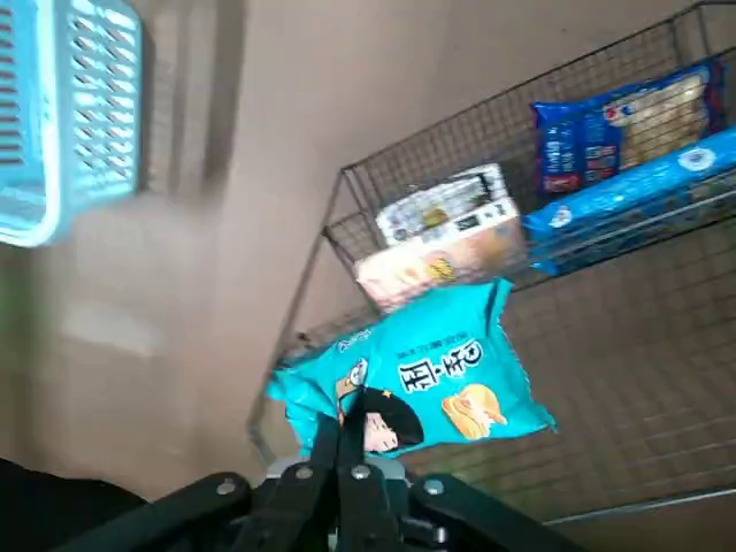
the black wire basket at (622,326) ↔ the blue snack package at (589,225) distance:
291 mm
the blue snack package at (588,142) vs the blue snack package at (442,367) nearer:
the blue snack package at (442,367)
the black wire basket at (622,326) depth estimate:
593 mm
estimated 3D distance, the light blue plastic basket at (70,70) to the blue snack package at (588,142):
553 mm
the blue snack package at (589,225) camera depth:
371 mm
